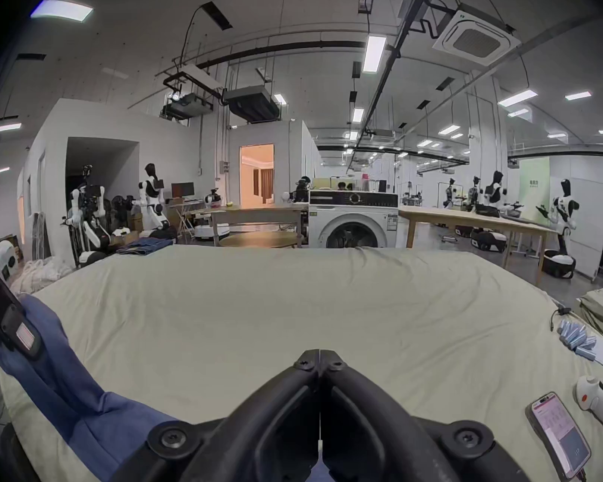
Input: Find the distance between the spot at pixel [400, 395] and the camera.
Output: 0.7 feet.
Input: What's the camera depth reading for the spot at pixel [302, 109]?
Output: 24.7 feet.
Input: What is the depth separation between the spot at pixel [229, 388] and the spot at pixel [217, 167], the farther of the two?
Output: 18.1 feet.
